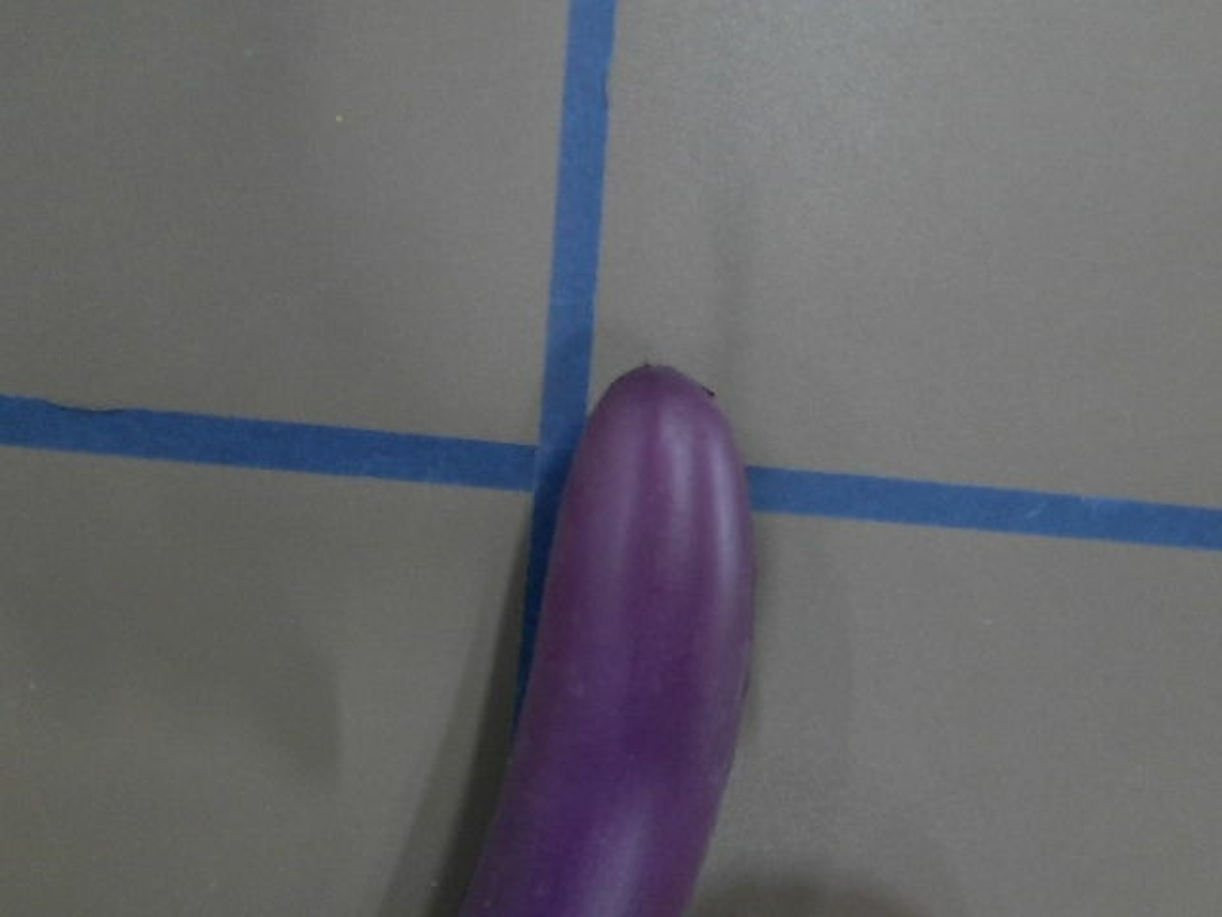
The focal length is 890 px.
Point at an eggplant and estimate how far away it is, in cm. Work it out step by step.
Pixel: (621, 753)
Opposite edges: (538, 635), (745, 686)
Apparent span = √((745 − 538)² + (686 − 635)²) = 213 px
Actual span ≈ 4.1 cm
Distance from the camera = focal length × actual span / apparent span = 890 × 4.1 / 213 = 17.1 cm
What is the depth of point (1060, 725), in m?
0.20
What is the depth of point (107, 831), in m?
0.18
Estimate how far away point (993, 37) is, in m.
0.20
